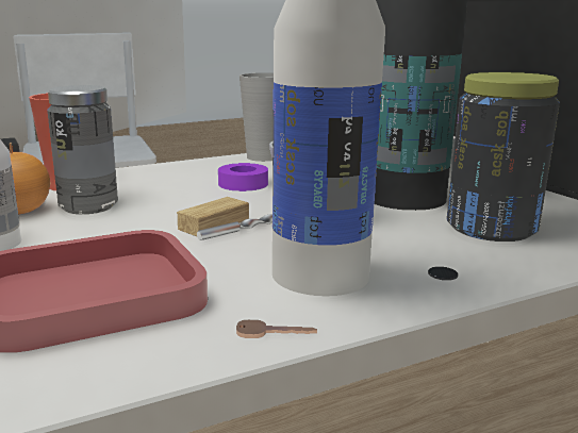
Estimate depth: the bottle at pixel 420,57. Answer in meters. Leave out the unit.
0.590

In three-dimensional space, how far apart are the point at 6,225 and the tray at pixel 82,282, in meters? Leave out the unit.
0.116

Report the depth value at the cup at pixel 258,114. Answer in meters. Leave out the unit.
0.810

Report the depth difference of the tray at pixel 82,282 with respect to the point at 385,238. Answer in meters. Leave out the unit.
-0.110

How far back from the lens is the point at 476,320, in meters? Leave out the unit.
0.432

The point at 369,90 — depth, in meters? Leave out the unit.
0.408

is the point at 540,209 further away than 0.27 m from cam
Yes

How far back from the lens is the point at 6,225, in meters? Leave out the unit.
0.509

